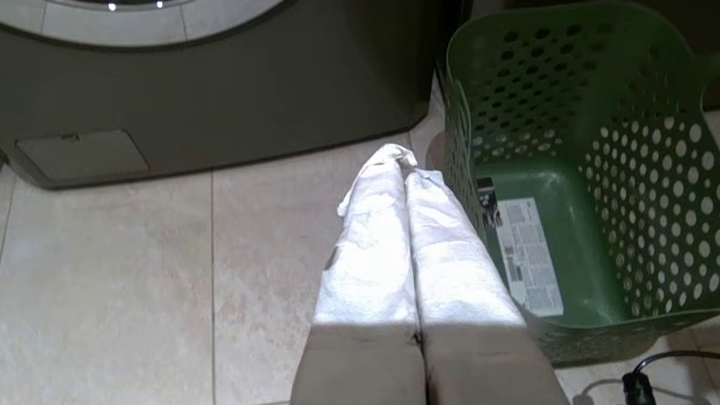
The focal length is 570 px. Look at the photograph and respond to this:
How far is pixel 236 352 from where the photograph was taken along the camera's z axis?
792mm

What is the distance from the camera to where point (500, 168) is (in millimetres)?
909

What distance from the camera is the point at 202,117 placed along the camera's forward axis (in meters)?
0.812

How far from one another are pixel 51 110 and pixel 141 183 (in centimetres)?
20.5

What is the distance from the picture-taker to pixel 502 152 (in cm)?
89.1

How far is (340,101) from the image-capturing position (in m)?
0.847

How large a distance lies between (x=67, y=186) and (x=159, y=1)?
39.7cm

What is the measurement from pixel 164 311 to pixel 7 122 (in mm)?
337

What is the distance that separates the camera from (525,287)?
827 millimetres

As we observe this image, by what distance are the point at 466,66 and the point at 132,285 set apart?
573 mm

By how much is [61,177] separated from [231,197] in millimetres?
266

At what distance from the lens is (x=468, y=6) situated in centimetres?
75.4

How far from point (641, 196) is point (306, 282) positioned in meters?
0.472

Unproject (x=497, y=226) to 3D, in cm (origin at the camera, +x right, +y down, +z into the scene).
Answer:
(21.2, 3.7, 88.2)

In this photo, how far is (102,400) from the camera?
76.3 centimetres

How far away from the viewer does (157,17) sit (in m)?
0.675

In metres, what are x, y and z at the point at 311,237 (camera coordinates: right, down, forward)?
(-0.075, 0.053, 0.878)

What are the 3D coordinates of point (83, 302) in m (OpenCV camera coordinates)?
(-0.411, 0.149, 0.832)
